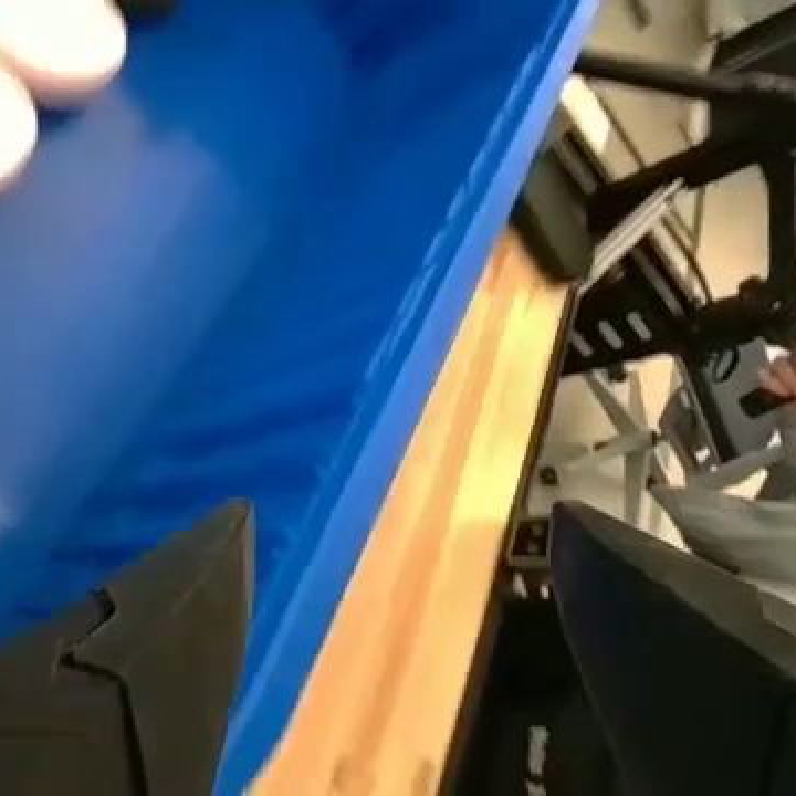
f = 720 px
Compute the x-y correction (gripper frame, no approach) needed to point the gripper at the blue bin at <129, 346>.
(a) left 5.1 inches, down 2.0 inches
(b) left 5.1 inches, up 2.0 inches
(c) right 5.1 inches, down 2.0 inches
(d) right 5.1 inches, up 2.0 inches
a
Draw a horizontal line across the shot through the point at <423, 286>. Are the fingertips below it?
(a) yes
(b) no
a
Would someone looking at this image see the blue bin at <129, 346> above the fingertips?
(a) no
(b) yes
b
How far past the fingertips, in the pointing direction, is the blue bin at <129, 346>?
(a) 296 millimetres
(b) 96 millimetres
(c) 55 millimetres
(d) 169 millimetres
a
